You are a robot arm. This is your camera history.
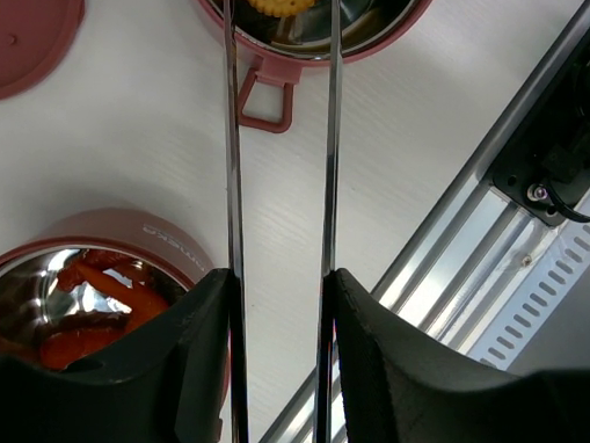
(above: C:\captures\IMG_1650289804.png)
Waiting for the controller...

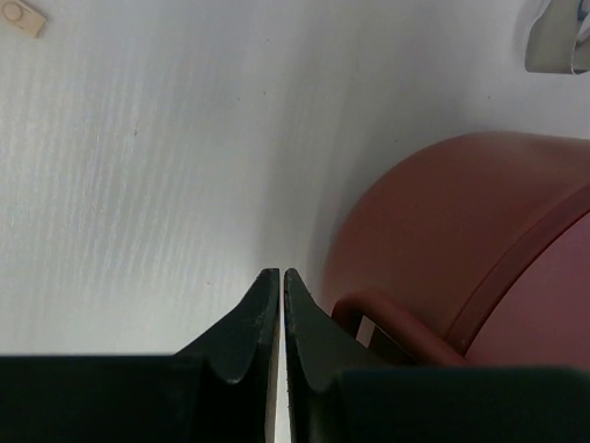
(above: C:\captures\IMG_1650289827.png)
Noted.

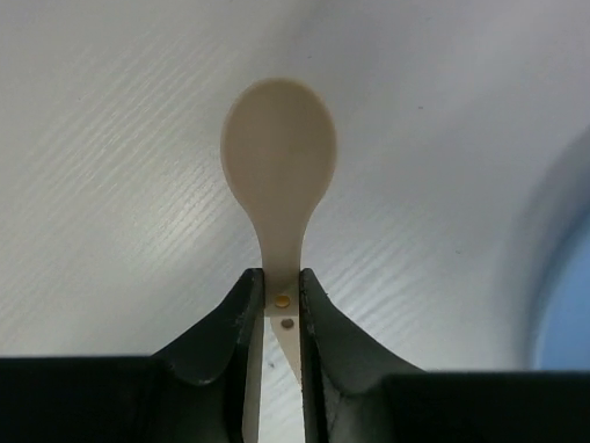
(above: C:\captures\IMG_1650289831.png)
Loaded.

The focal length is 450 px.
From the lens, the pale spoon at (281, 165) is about 12.9 cm away.
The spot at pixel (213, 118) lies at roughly 18.1 cm from the camera.
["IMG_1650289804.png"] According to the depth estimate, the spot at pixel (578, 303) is 37.0 cm from the camera.
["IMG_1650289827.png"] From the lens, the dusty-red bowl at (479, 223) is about 12.7 cm away.
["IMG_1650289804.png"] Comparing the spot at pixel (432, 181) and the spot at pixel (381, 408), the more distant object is the spot at pixel (432, 181).
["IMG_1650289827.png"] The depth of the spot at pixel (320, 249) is 19.7 cm.
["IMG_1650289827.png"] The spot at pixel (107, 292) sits 17.4 cm from the camera.
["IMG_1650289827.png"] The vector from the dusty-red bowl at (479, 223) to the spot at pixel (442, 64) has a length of 9.2 cm.
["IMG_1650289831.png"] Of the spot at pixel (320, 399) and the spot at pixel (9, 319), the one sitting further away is the spot at pixel (9, 319).
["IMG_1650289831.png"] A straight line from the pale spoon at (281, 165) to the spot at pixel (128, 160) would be 8.5 cm long.
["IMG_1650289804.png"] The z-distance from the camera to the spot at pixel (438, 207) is 33.6 cm.
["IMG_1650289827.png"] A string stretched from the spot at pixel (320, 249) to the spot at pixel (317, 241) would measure 0.4 cm.
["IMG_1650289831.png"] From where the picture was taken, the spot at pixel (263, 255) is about 14.3 cm away.
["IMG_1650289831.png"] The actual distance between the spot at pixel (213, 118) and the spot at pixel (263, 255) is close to 6.8 cm.
